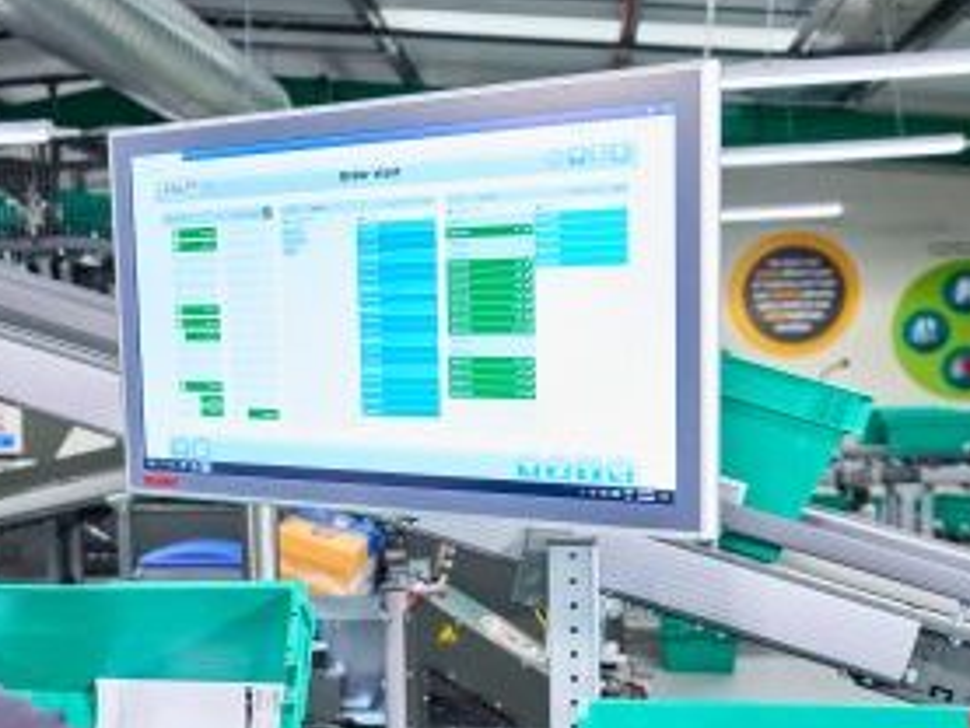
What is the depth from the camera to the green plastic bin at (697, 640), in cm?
548.0
